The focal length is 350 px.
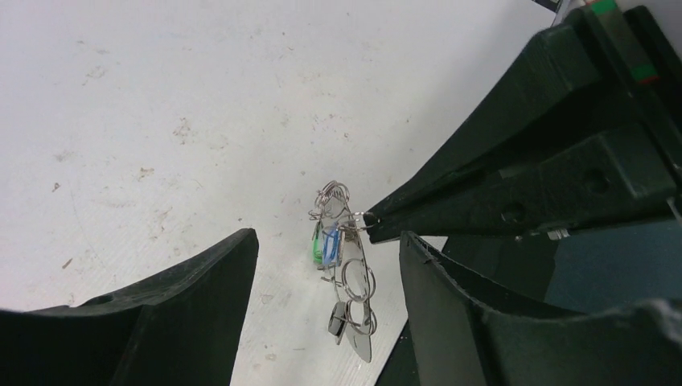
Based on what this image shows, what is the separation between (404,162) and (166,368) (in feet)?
1.342

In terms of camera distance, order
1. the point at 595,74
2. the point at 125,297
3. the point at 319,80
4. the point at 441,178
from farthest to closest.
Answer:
the point at 319,80 > the point at 441,178 > the point at 595,74 > the point at 125,297

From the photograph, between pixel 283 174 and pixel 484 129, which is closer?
pixel 484 129

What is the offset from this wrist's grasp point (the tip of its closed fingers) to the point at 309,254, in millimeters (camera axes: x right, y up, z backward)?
(-29, -49, -252)

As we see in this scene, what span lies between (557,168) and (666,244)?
1.685ft

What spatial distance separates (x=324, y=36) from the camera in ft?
1.667

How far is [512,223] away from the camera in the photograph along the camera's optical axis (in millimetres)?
128

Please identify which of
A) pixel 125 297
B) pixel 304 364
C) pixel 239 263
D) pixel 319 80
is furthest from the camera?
pixel 319 80

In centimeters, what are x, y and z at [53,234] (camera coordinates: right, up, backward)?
(-31.2, -4.0, -37.6)

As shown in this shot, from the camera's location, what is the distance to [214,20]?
1.627ft

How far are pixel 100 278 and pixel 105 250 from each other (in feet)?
0.099

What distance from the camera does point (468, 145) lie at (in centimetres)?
13.8

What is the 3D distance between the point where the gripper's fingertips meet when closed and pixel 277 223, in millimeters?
268

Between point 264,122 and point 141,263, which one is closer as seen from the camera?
point 141,263

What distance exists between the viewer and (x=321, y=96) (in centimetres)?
47.3

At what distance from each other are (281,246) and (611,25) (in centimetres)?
35.1

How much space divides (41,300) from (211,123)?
0.261 metres

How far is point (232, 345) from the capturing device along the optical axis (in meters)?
0.115

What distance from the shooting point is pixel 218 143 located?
1.421 ft

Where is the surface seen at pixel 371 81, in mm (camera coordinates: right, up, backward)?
(45, 163, -491)

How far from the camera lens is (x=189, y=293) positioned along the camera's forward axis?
0.084 metres

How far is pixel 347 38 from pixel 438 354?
50.5 centimetres

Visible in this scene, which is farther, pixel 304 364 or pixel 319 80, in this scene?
pixel 319 80

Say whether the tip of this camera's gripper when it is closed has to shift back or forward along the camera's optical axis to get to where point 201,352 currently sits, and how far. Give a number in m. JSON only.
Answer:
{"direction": "back", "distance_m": 0.058}

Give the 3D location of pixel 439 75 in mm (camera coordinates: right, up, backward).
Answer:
(147, 178, -508)

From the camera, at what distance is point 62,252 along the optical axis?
371 millimetres

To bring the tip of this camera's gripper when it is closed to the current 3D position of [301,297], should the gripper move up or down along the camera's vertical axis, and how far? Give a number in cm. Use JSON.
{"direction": "down", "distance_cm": 9.4}
